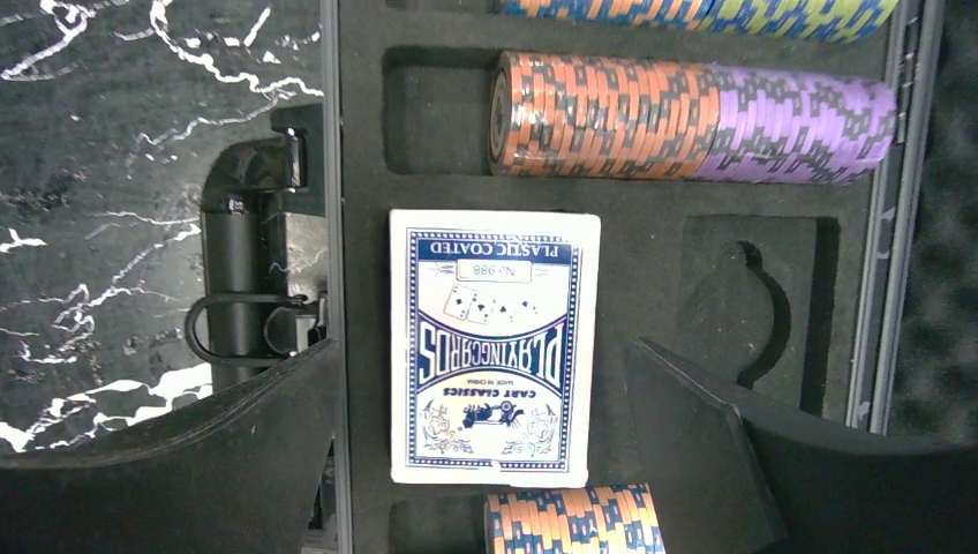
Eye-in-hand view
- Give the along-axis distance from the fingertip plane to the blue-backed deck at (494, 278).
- 0.022 m
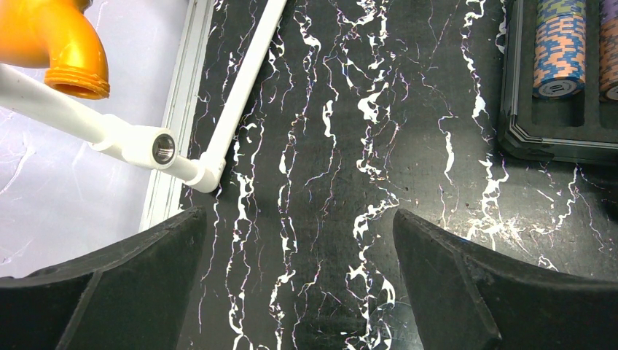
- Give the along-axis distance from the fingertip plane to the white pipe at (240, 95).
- 0.283 m
